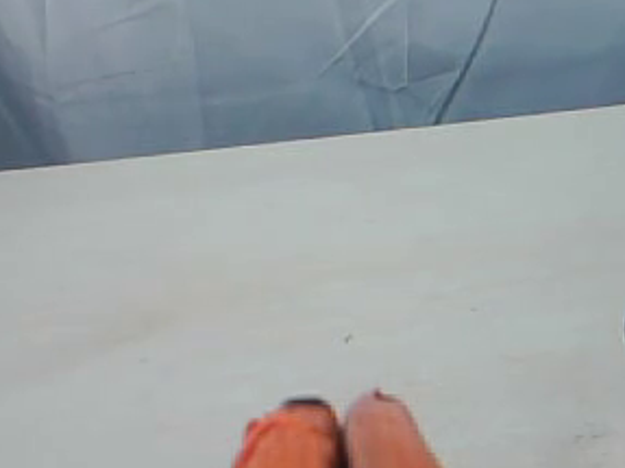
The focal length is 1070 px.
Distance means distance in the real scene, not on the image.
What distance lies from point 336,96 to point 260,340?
0.326 meters

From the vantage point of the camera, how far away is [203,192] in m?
0.652

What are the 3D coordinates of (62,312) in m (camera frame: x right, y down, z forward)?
(-0.126, 0.039, 0.545)

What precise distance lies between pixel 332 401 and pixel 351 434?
1.187 ft

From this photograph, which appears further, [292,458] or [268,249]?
[268,249]

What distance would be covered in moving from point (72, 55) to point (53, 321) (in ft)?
0.935

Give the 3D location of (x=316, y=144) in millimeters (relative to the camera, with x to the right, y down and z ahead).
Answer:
(3, -59, 700)

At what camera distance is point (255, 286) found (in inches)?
21.78

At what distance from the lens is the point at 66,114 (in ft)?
2.578

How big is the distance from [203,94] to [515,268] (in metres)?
0.319

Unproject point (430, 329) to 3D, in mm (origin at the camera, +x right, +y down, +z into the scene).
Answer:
(56, 45, 507)

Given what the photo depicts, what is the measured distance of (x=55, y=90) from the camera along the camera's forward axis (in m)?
0.778

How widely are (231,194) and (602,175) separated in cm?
22.2

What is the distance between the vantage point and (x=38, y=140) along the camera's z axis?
807 mm

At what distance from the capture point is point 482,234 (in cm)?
58.3

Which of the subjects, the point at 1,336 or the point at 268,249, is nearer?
the point at 1,336

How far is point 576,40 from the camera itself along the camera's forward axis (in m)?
0.793

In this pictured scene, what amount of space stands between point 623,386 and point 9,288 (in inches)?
12.38

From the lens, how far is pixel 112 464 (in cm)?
44.2

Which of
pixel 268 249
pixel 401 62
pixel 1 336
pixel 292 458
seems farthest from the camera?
pixel 401 62

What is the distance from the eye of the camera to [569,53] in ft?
2.616

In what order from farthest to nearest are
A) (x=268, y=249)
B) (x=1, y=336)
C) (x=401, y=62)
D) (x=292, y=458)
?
1. (x=401, y=62)
2. (x=268, y=249)
3. (x=1, y=336)
4. (x=292, y=458)

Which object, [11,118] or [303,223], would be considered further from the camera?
[11,118]
